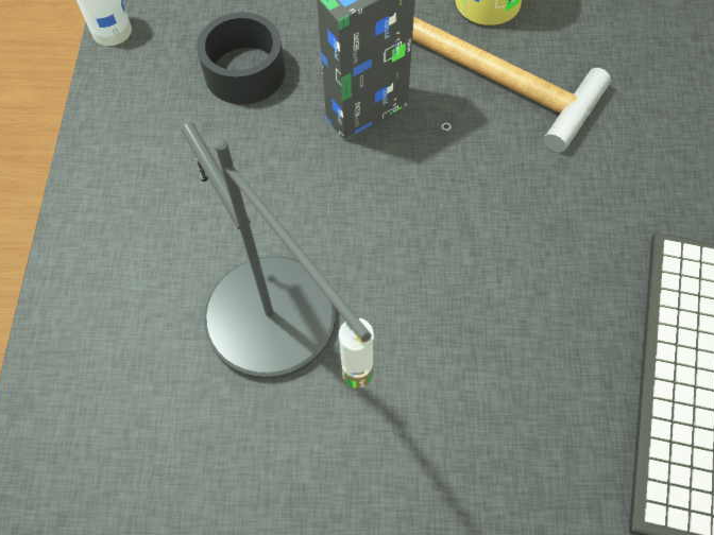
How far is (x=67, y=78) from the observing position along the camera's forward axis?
2068mm

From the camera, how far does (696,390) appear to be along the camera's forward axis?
2.381 ft

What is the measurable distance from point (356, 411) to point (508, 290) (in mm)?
197

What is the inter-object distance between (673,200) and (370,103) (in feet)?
1.11

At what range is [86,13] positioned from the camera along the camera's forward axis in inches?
35.38

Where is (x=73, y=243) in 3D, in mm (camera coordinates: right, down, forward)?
(-294, -25, 822)

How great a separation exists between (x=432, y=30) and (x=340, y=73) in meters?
0.19

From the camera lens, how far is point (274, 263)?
2.599 feet

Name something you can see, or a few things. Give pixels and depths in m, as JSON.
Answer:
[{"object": "keyboard", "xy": [712, 394], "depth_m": 0.722}, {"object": "battery", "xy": [356, 357], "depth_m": 0.426}, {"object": "hammer", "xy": [522, 82], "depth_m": 0.881}]

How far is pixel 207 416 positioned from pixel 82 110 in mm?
396

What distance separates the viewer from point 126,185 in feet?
2.80

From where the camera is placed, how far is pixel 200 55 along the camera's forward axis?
0.87 metres

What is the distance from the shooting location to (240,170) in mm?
860

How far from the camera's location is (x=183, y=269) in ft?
2.65

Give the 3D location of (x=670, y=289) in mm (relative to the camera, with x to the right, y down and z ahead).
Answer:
(309, 21, 771)
